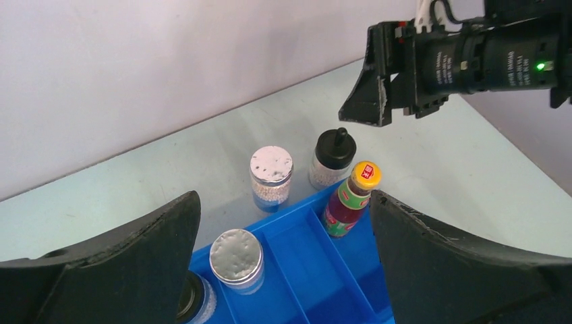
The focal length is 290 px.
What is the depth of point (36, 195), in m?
0.491
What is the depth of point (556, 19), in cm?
20.4
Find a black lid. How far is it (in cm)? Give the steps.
Pixel: (336, 148)
Endpoints: (323, 133), (348, 165)
Span in the image = √((348 − 323)² + (165 − 133)²) = 41 px
Physical span ≈ 6.4 cm
Depth = focal length × physical span / span in the image = 290 × 6.4 / 41 = 45.3 cm
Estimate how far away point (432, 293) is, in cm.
8.6
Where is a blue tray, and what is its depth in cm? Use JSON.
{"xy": [324, 283], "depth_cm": 44.8}
